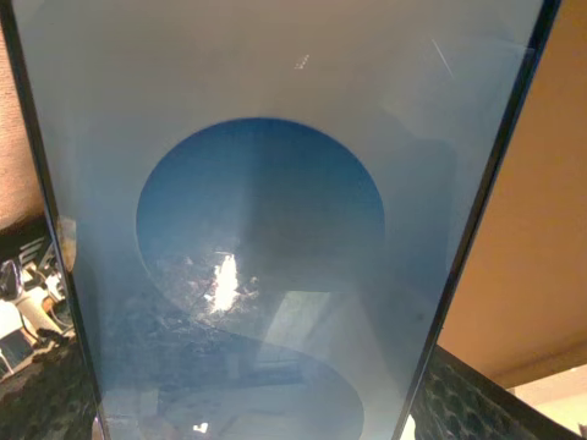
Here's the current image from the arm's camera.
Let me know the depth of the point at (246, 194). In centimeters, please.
7.5
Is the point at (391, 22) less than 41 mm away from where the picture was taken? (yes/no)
no
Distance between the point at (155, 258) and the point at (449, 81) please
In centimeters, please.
6.3
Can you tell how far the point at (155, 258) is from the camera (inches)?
3.1
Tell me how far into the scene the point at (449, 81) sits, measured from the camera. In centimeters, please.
6.9
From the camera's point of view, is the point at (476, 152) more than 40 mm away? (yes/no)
yes
